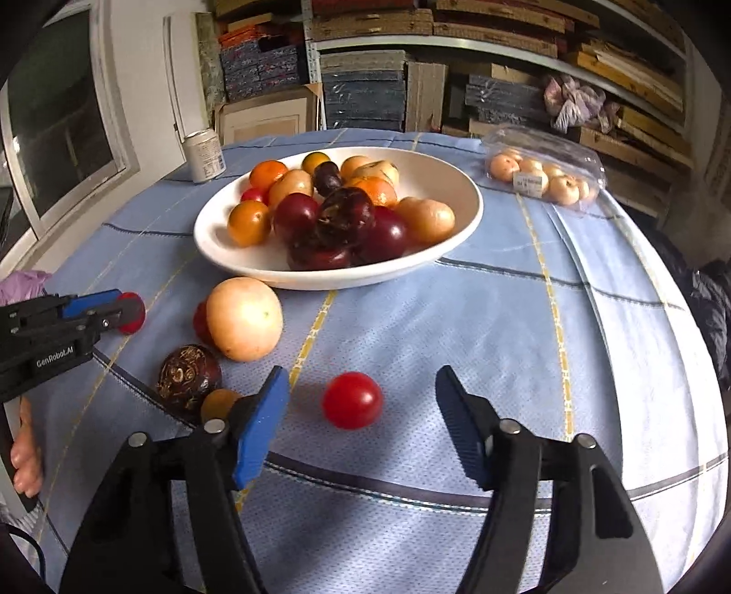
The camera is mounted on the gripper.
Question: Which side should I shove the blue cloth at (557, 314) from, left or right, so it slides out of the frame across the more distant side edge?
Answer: right

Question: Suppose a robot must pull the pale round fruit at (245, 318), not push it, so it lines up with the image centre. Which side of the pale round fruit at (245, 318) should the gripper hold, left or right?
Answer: right

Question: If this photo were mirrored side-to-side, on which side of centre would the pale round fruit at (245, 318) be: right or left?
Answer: right

